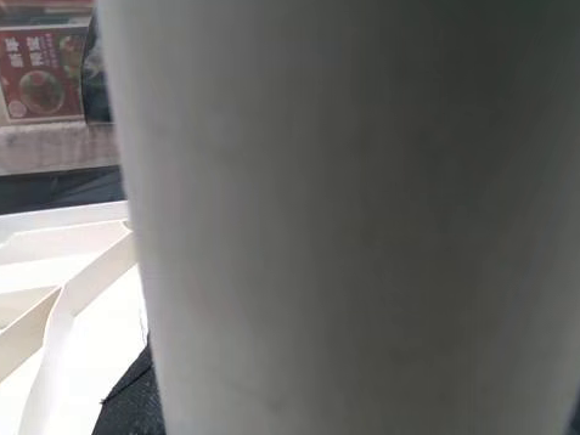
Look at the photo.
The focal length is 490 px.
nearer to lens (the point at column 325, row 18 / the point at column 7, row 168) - The point at column 325, row 18.
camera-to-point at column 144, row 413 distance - 69 mm.
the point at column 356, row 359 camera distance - 50 mm.
